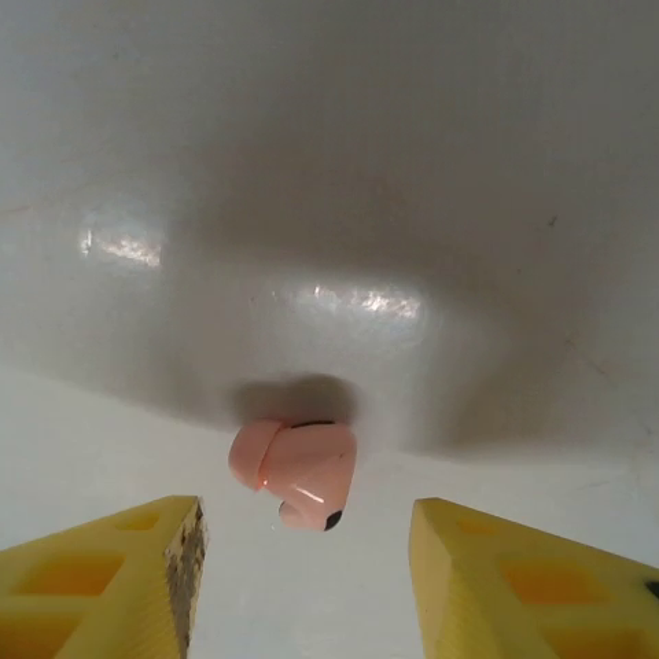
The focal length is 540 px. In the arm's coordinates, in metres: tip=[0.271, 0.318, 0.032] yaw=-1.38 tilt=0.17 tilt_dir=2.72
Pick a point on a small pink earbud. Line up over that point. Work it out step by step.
Small pink earbud: pixel (304, 463)
Where the gripper would land: (307, 522)
Gap right in the image: about -0.002 m
Gap up in the image: about 0.013 m
Image right, in the arm's axes = (cos(yaw), sin(yaw)) = (cos(-1.38), sin(-1.38)) = (0.190, -0.982)
Image up, in the arm's axes = (-sin(yaw), cos(yaw)) = (0.982, 0.190)
Move = gap right * image right + gap up * image up = -0.002 * (0.190, -0.982) + 0.013 * (0.982, 0.190) = (0.012, 0.004) m
Target = tip + move = (0.271, 0.318) + (0.012, 0.004) = (0.283, 0.322) m
Distance to move = sqrt(0.012^2 + 0.004^2) = 0.013 m
Lined up before the move (within 0.02 m)? 0.013 < 0.02, so yes
